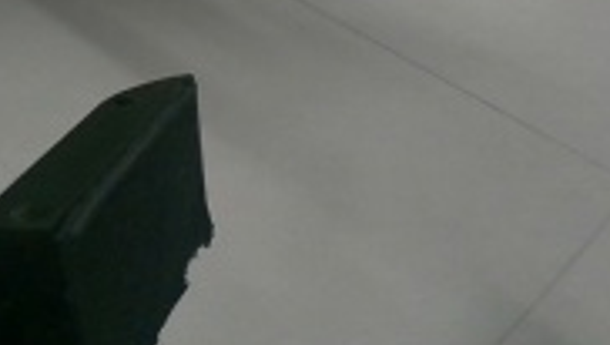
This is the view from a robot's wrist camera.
Estimate the distance from the camera to the surface at (189, 145). A rough figure will do. Answer in a sentence.
Answer: The surface at (189, 145) appears at a camera distance of 10 centimeters.
From where this photo was taken, how far away is the surface at (256, 172)? A rough figure will do. Answer in a sentence.
Answer: The camera is separated from the surface at (256, 172) by 18 centimeters.
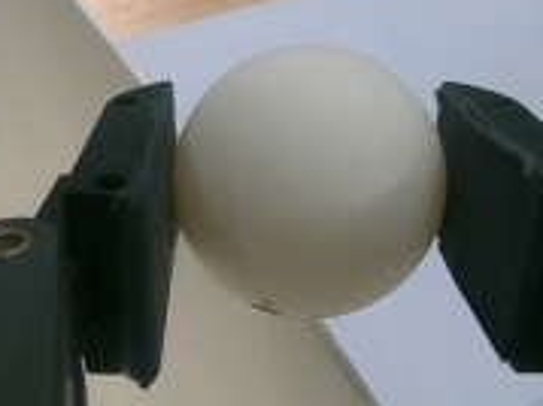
Estimate the distance from the camera to the surface at (198, 86). A rough figure will do. Answer in a sentence.
Answer: The surface at (198, 86) appears at a camera distance of 38 centimeters.
From where this photo was taken, how far away is the surface at (283, 201)? A rough figure will do. Answer in a sentence.
Answer: The camera is separated from the surface at (283, 201) by 10 centimeters.
